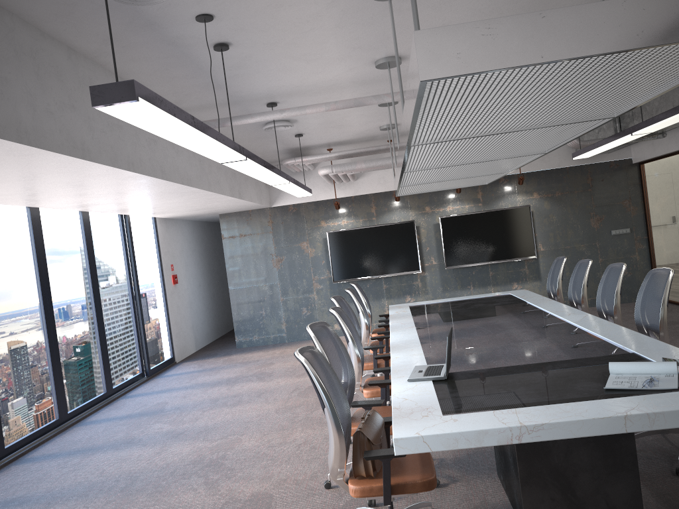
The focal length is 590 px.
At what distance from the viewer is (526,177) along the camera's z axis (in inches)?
414

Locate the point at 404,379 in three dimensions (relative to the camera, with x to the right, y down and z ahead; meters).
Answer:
(0.44, 0.84, 3.97)

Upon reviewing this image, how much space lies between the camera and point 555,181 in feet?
34.4

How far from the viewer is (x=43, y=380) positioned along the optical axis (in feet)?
21.6

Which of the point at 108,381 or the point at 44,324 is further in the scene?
the point at 108,381

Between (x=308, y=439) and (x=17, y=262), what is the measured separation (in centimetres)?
375

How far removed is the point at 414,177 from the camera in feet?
20.6

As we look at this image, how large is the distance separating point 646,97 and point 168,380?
24.6 ft

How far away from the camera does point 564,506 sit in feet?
10.4

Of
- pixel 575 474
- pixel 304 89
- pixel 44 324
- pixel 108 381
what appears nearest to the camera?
pixel 575 474

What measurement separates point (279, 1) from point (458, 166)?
2593 millimetres

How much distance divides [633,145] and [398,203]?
4.19 m

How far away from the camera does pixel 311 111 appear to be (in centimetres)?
618

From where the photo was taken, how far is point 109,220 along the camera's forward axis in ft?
28.4

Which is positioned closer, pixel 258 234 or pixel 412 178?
pixel 412 178

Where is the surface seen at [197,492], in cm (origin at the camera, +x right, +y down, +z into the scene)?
(-107, 179, 441)

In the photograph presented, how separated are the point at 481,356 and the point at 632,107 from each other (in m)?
1.98

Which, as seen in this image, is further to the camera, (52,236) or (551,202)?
(551,202)

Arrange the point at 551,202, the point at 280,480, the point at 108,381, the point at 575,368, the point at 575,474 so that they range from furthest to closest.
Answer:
the point at 551,202
the point at 108,381
the point at 280,480
the point at 575,368
the point at 575,474

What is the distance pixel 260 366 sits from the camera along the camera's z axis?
29.4 feet

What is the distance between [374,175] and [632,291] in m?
5.03

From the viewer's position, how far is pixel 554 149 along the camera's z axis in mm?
5168

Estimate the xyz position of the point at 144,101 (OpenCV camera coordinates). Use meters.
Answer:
(-0.87, -0.69, 2.64)
